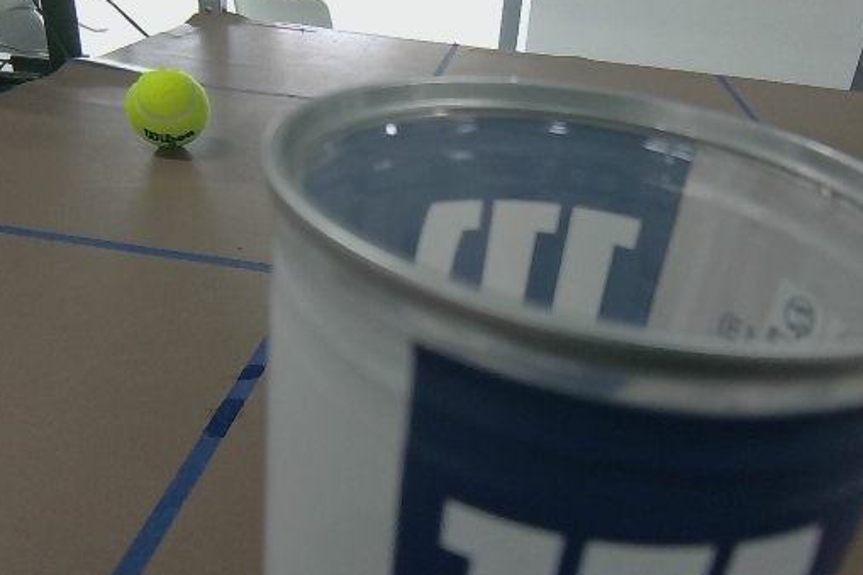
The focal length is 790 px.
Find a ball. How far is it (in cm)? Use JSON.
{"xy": [167, 97], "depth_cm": 66.0}
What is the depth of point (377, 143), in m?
0.187
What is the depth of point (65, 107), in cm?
75.8
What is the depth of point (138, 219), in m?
0.559
